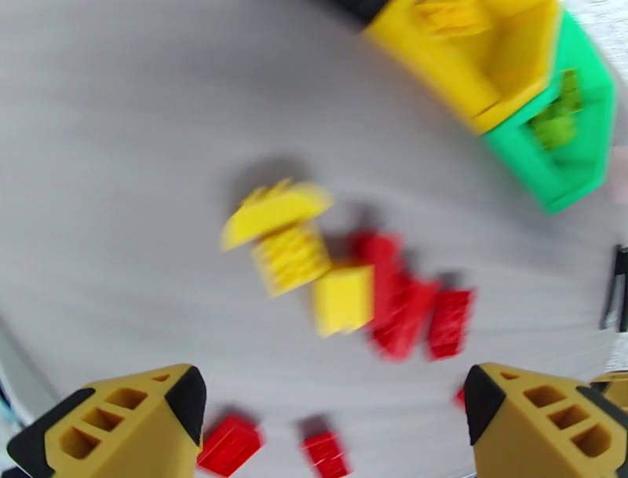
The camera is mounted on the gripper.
Would the green container at (559, 174) be cut away before the middle if you cropped the photo bit by bit from its right side? Answer in JSON.
=> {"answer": "yes"}
Splitting the photo down the middle, which half would be wrong to throw away if the part of the green container at (559, 174) is needed, left or right? Answer in JSON.
=> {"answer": "right"}
